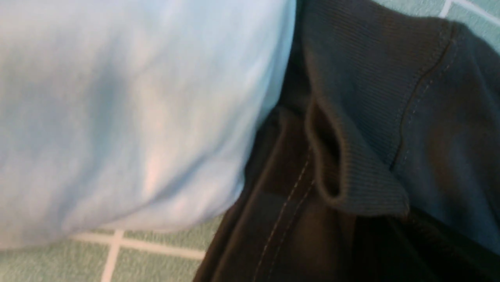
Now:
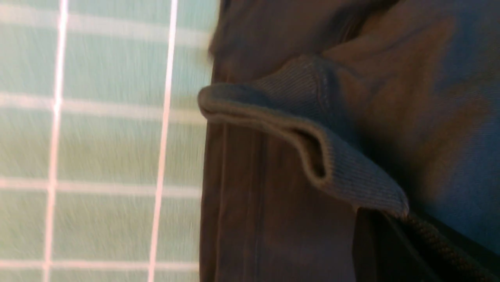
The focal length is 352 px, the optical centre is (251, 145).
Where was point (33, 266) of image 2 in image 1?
out of view
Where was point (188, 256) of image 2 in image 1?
out of view
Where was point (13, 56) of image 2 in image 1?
out of view
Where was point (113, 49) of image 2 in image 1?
out of view
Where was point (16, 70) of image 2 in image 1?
out of view
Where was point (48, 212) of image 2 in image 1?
out of view
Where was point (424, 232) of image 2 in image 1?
on the gripper
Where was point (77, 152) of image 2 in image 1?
out of view
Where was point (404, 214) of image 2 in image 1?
on the gripper
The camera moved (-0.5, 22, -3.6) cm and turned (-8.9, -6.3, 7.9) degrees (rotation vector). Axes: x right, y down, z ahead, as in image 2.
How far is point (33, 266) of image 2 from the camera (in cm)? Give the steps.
Same point in image 1: out of view, so can't triangulate
Depth: about 16.9 cm
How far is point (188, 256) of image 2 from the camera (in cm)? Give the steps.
Same point in image 1: out of view, so can't triangulate
Depth: about 18.3 cm
